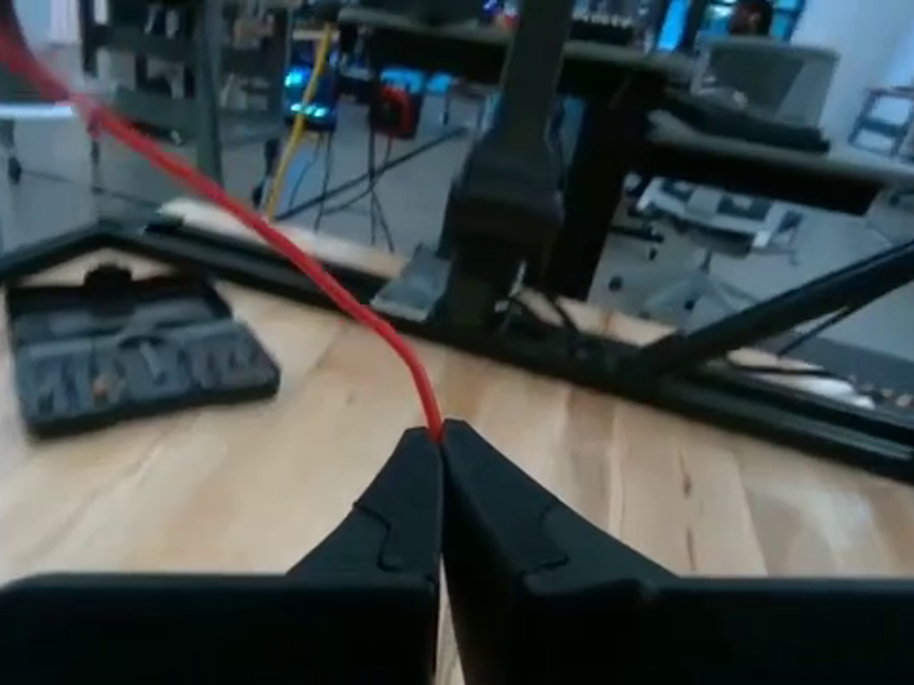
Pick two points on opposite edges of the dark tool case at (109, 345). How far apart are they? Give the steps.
Real size ≈ 15.3 cm
Opposite edges: (13, 363), (240, 321)
Size in pixels = √((240 - 13)² + (363 - 321)²) = 231 px
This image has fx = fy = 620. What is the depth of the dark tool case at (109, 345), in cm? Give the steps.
Distance from the camera = focal length · real size / size in pixels = 620 · 15.3 / 231 = 41.1 cm
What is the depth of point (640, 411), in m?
0.480
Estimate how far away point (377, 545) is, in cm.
6.3
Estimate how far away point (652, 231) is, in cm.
324.4
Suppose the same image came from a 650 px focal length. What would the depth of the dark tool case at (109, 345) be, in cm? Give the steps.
Distance from the camera = focal length · real size / size in pixels = 650 · 15.3 / 231 = 43.1 cm
